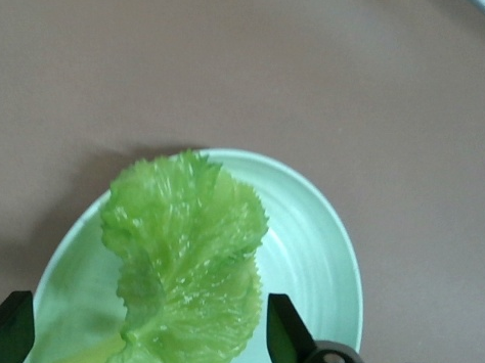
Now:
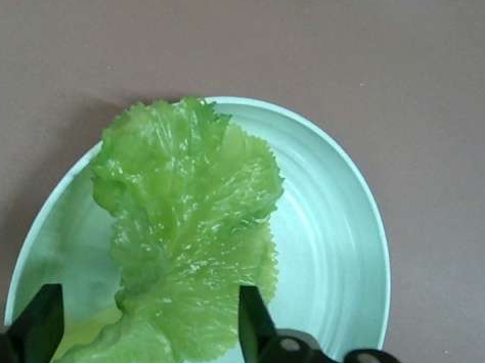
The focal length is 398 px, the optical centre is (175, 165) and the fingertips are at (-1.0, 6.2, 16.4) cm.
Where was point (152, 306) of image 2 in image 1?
[150, 333]
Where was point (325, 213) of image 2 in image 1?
[305, 247]
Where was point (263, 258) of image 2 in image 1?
[249, 289]
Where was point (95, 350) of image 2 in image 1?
out of view
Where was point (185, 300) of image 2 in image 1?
[179, 327]
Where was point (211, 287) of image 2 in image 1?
[202, 316]
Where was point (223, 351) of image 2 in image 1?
out of view
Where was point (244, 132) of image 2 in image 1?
[233, 179]
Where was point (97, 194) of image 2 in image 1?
[106, 240]
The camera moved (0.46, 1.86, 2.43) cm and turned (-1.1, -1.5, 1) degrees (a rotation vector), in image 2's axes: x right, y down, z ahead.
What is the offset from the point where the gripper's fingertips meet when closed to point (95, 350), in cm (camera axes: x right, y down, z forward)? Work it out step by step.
Same point in image 1: out of view, so can't triangulate
Depth by eye ≈ 15.1 cm
Right of the camera = (x − centre x) × depth / focal length = (95 − 175) × 15.1 / 398 = -3.0 cm
Down from the camera = (y − centre y) × depth / focal length = (350 − 165) × 15.1 / 398 = 7.0 cm
From the fingertips = (right, down, depth) − fingertips = (-3.0, 7.0, 15.1) − (-1.0, 6.2, 16.4) = (-2.0, 0.8, -1.3) cm
Would closing now pinch that exact spot? maybe
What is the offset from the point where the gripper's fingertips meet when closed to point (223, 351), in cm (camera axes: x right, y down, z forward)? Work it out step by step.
Same point in image 1: out of view, so can't triangulate
Depth by eye ≈ 17.0 cm
Right of the camera = (x − centre x) × depth / focal length = (223 − 175) × 17.0 / 398 = 2.1 cm
Down from the camera = (y − centre y) × depth / focal length = (351 − 165) × 17.0 / 398 = 7.9 cm
From the fingertips = (right, down, depth) − fingertips = (2.1, 7.9, 17.0) − (-1.0, 6.2, 16.4) = (3.1, 1.7, 0.6) cm
Would closing now pinch that exact spot? no
